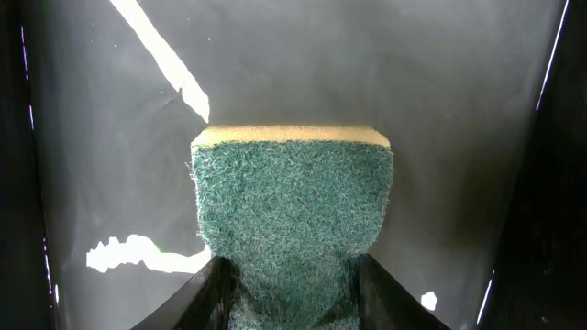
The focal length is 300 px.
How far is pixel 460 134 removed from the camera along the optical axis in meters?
0.102

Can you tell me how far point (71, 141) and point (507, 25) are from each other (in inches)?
5.97

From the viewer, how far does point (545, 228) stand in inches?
3.73

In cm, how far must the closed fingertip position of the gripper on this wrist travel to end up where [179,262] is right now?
4.8

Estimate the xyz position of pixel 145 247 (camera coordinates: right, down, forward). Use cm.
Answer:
(-5.7, 3.1, 11.3)

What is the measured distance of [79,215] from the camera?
4.33 inches

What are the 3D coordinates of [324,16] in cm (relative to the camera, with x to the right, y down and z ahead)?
(0.9, -4.8, 9.4)

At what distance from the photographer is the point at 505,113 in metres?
0.100

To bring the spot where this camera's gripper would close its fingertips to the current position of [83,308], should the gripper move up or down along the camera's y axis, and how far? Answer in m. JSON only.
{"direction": "down", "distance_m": 0.024}

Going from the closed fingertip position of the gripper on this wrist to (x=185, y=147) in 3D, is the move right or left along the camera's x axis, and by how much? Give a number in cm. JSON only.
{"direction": "left", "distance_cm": 3.7}

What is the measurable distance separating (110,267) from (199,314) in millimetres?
68

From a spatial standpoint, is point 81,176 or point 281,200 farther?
point 81,176

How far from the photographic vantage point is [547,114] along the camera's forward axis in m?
0.097

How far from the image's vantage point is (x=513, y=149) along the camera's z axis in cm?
10.3

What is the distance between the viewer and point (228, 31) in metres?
0.095

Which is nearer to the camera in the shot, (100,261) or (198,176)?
(198,176)

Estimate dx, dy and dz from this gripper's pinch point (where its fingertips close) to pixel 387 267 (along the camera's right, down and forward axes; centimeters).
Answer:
(3.7, 0.5, 1.9)

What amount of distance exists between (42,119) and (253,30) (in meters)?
0.079

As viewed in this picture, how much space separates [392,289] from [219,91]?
78 millimetres

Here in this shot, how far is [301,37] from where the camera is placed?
3.76 inches

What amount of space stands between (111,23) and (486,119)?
5.05 inches

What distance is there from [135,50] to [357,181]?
0.271 feet

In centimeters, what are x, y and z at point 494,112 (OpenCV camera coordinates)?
(6.8, -1.8, 10.0)

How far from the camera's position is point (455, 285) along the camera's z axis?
11.5 centimetres
